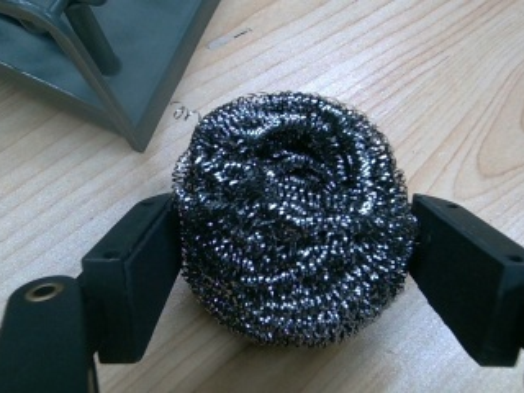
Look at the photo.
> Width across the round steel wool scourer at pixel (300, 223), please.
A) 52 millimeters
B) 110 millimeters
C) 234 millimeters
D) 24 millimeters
A)
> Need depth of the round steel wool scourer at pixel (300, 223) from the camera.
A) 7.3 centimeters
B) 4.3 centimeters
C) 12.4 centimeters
A)
